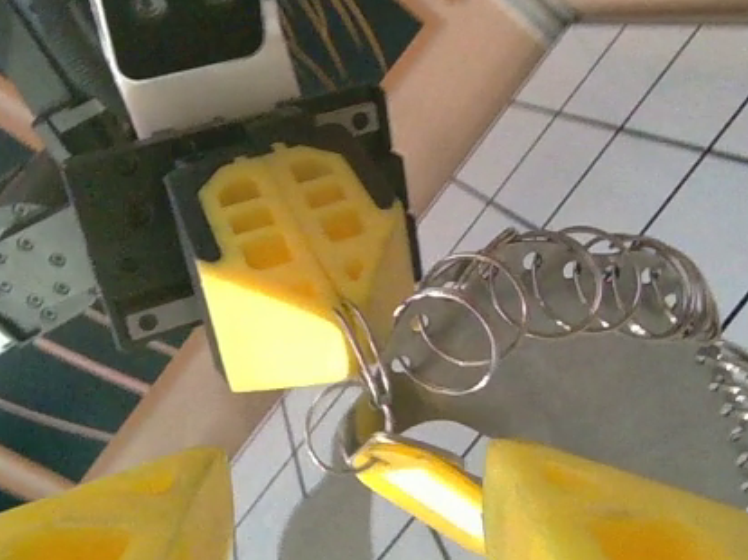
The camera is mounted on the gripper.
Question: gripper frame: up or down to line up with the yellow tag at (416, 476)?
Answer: Down.

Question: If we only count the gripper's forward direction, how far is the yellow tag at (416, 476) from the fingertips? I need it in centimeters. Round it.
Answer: 3 centimeters.

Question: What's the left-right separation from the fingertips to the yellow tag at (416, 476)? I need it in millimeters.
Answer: 13 millimeters right.

